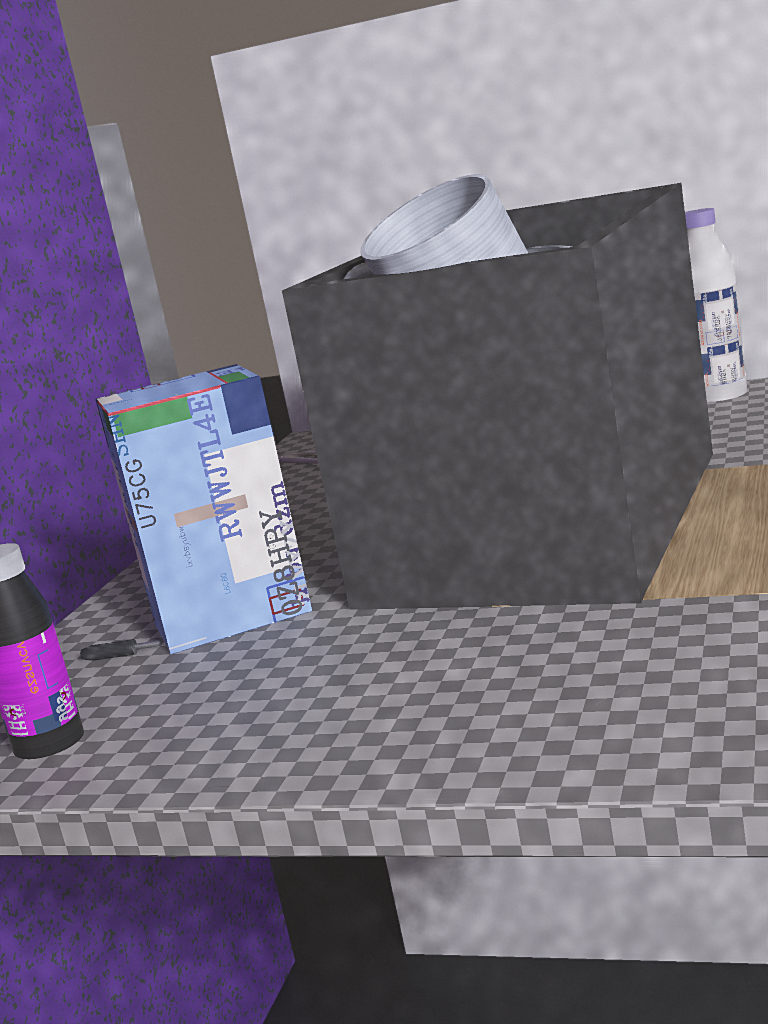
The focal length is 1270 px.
What's the as-the-crow-flies distance from the box at (205, 505) to the bottle at (716, 308)? -> 57.0 cm.
How far back from the lens is the box at (205, 505)? -> 83.1 cm.
Order the plug at (115, 649) and the bottle at (716, 308) by distance to the camera: which is closest? -> The plug.
Camera-to-surface at (730, 265) range? -> 116.4 cm.
Next: the surface at (641, 975) or the surface at (559, 360), which is closer to the camera? -> The surface at (559, 360).
